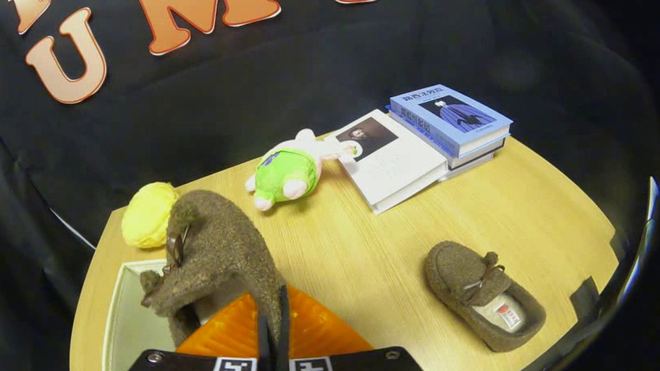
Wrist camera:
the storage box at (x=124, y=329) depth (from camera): 18.6cm.
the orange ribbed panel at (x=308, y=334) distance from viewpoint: 9.5cm.
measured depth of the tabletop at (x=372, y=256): 39.8cm.
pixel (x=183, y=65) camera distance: 53.4cm.
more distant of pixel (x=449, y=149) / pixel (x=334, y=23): Pixel (x=334, y=23).
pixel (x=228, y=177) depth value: 66.8cm.
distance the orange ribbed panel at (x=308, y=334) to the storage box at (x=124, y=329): 26.0cm.
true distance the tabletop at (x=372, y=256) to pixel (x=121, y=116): 75.1cm.
